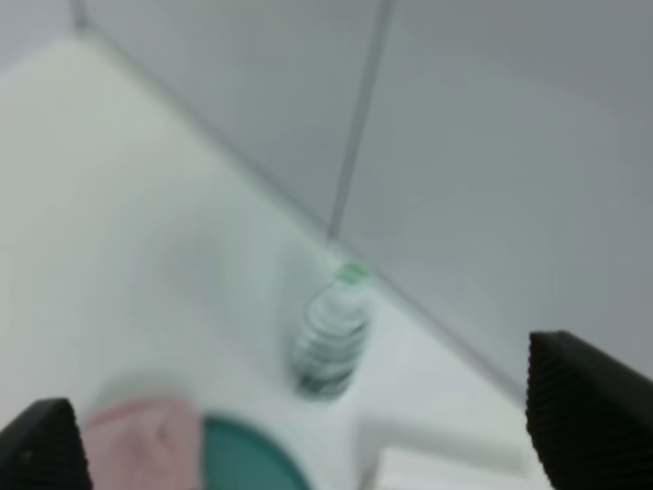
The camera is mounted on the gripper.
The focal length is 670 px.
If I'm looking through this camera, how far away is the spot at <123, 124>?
748 mm
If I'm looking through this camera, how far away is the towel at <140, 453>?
537 mm
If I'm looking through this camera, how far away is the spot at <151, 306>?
632 mm
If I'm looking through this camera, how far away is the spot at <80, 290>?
627 mm
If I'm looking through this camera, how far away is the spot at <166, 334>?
619 mm
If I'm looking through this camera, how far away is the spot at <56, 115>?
739 mm
